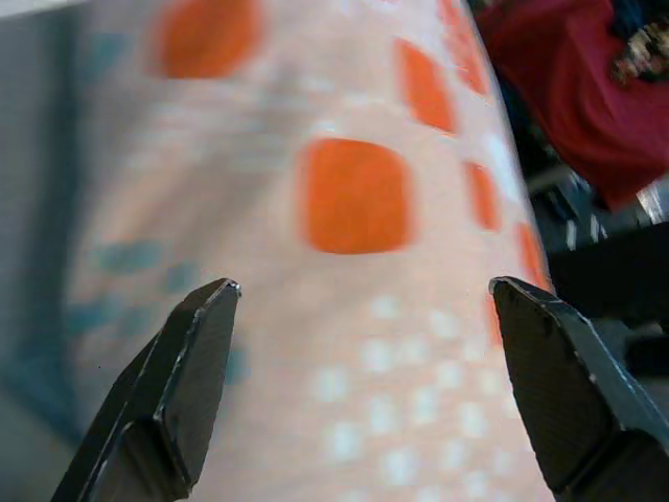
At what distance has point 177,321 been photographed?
0.084m

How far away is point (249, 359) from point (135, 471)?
8.7cm

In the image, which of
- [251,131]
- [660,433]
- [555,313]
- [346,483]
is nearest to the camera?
[660,433]

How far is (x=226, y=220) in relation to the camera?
0.574ft

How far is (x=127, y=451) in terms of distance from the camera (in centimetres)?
6.5

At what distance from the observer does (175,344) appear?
7.9 cm

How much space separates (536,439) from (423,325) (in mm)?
86

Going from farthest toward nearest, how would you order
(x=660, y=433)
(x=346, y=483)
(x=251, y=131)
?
(x=251, y=131) → (x=346, y=483) → (x=660, y=433)

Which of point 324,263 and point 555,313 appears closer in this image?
point 555,313

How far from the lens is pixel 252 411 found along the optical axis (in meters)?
0.148

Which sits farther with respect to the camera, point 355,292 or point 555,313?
point 355,292

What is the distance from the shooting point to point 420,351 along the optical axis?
169 mm

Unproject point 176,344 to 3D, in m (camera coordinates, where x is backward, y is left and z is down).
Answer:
(-0.079, 0.029, 0.018)

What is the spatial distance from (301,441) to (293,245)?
2.83 inches

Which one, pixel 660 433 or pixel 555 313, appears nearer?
pixel 660 433

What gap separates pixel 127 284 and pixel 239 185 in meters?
0.065

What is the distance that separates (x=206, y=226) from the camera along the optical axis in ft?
0.576

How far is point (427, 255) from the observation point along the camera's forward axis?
18.5cm

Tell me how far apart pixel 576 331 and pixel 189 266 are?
13.8cm

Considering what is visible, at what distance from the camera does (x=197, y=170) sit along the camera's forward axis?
0.612 ft

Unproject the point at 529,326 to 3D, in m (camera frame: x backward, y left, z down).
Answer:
(-0.094, -0.044, 0.017)

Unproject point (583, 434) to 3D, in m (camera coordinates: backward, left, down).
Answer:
(-0.073, -0.043, 0.032)

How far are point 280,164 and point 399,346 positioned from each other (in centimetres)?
9.0
